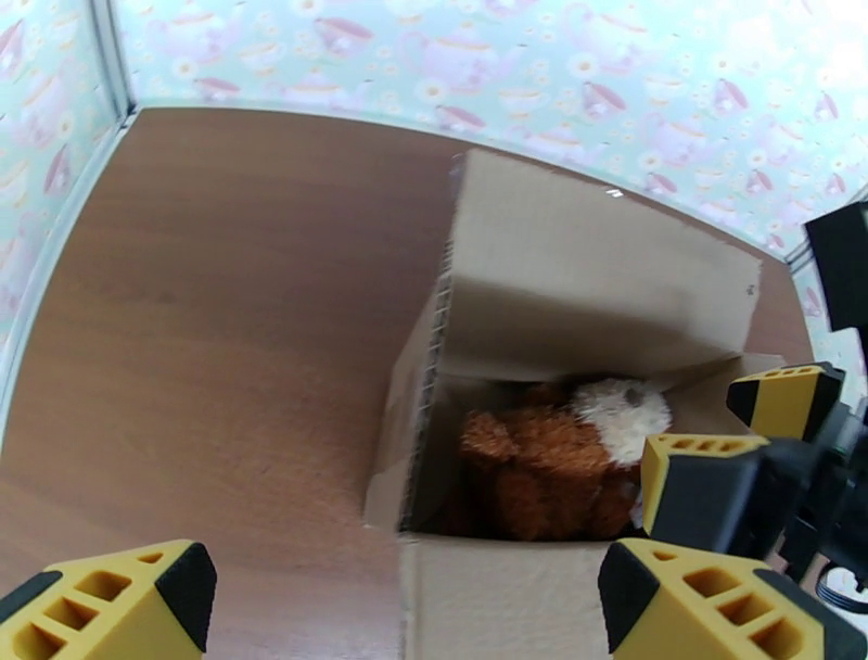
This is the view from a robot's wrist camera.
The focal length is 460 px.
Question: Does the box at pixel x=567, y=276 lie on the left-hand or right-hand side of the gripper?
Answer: right

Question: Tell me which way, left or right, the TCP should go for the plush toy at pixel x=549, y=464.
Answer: right

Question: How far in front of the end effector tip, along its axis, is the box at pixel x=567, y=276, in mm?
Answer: 174

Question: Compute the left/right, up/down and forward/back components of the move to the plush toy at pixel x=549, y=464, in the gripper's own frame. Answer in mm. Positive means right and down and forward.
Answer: [90, 120, 159]

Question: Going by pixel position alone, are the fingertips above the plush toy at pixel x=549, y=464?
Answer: no

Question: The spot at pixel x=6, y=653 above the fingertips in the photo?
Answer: no

